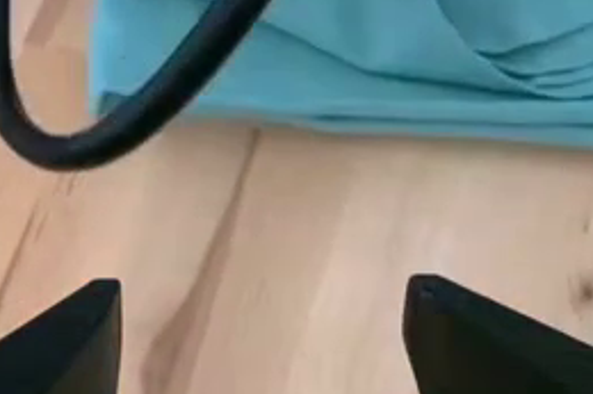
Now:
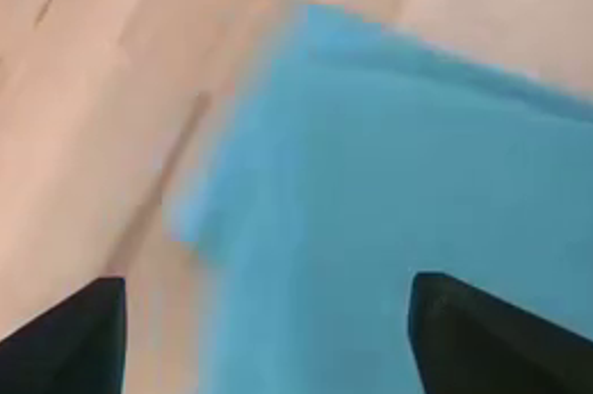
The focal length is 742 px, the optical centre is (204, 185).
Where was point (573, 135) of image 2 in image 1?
[555, 116]
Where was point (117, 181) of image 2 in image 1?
[197, 210]
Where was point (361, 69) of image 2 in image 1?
[379, 92]
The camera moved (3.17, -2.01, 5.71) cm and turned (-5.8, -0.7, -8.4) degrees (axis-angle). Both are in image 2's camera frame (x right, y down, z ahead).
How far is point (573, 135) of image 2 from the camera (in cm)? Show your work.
Same point in image 1: (555, 116)
Lens distortion: small
Without the rotation = (555, 116) rotated by (5.8, 0.7, 8.4) degrees = (582, 93)
Shift in y = 93 − 135 = -42 px
Pixels from centre = 93 − 185 = -92 px
Depth = (focal length × move down − pixels from centre × move ahead) ÷ shift = (742 × (-2.01) − (-92) × 5.71) ÷ (-42) = (-1491.42 − (-525.32)) ÷ (-42) = -966.1 ÷ (-42) = 23.0 cm
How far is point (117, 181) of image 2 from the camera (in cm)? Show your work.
Same point in image 1: (197, 210)
Lens distortion: small
Without the rotation = (197, 210) rotated by (5.8, 0.7, 8.4) degrees = (208, 134)
Shift in x = 208 − 117 = 91 px
Pixels from centre = 208 − 204 = 4 px
Depth = (focal length × move right − pixels from centre × move ahead) ÷ shift = (742 × 3.17 − 4 × 5.71) ÷ 91 = (2352.14 − 22.84) ÷ 91 = 2329.3 ÷ 91 = 25.6 cm
